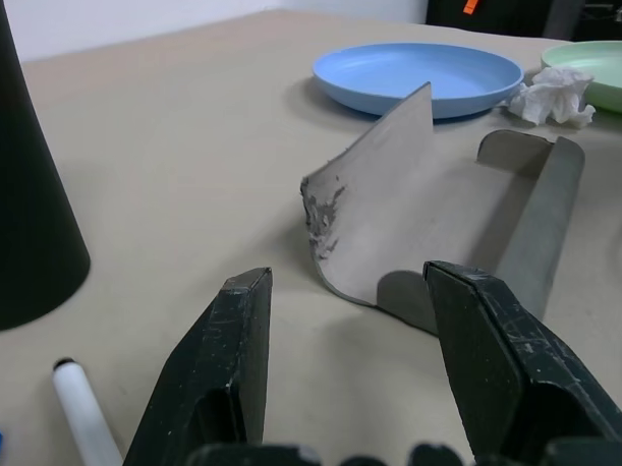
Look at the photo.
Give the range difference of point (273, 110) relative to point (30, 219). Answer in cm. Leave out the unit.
20.2

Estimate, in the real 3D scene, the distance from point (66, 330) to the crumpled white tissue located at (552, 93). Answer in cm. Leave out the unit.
34.9

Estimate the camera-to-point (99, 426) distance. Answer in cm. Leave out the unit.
11.6

